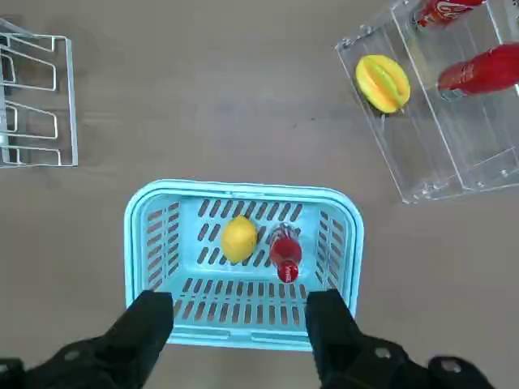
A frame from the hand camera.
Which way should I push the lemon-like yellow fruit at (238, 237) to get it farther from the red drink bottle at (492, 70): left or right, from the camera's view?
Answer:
left
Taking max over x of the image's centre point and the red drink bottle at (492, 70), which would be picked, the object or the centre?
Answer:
the object
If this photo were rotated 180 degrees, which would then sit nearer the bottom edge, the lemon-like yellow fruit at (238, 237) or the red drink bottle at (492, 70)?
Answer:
the red drink bottle
